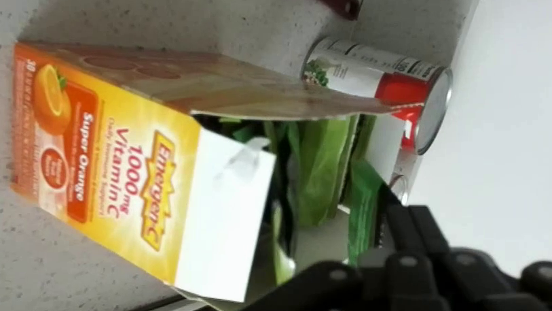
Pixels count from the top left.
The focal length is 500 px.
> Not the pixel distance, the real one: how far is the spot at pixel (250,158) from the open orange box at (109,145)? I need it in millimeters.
Looks like 64 millimeters.
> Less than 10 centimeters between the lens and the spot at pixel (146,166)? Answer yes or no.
no
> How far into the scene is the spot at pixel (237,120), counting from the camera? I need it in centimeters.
Approximately 16.8 centimeters.
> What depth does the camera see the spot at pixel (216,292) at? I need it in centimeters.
It's roughly 17.6 centimeters from the lens.
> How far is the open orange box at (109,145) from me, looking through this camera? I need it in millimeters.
194 millimeters.
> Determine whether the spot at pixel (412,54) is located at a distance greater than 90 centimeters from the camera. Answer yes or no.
no
